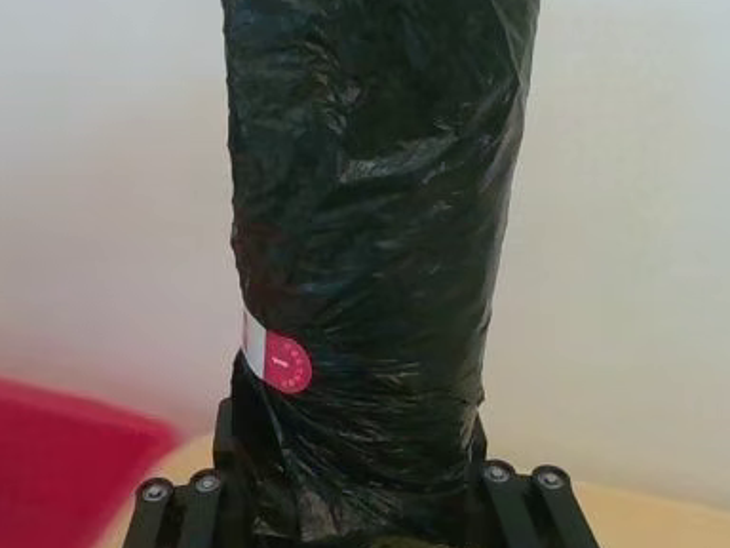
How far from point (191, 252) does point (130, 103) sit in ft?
0.257

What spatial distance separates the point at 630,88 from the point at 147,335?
0.265 m

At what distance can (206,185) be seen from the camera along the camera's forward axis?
358 millimetres

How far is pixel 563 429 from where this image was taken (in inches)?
14.71

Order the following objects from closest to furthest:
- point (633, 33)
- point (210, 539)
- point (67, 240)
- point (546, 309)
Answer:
point (210, 539) → point (633, 33) → point (546, 309) → point (67, 240)

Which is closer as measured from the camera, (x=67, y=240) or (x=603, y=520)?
(x=603, y=520)

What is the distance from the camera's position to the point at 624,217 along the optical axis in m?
0.328

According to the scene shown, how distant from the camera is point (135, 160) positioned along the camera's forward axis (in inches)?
14.15

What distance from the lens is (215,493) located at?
0.142 metres

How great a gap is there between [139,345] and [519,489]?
0.973 ft

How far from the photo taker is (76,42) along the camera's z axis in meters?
0.341

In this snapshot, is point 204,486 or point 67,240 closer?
point 204,486

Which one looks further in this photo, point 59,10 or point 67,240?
point 67,240

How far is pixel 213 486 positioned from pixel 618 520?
249 millimetres

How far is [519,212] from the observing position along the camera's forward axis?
1.103 feet

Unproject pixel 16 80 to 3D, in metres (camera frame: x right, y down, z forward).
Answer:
(-0.172, -0.095, 0.354)

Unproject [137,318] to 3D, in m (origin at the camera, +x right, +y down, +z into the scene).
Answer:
(-0.122, 0.024, 0.395)

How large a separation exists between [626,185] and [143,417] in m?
0.243

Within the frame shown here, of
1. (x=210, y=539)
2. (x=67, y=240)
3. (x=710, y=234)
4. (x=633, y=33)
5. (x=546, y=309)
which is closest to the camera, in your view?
(x=210, y=539)

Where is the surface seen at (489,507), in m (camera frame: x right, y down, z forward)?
(0.023, 0.044, 0.144)

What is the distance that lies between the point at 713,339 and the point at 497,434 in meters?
0.109

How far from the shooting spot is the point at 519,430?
1.240 ft

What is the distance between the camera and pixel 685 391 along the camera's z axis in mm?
355
